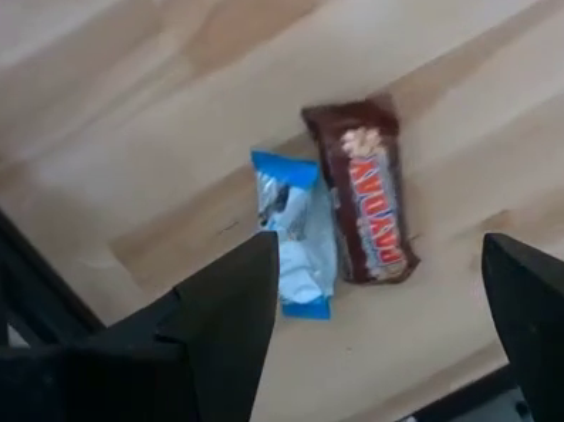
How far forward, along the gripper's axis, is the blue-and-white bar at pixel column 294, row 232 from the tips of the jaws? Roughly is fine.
Something like 10cm.
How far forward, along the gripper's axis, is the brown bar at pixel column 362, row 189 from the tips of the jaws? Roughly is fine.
Something like 10cm.
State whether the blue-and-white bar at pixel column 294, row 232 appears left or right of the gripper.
Left, that's it.
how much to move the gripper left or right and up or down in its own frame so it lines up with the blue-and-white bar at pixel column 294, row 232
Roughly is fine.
Move the gripper 3cm left and 4cm down.
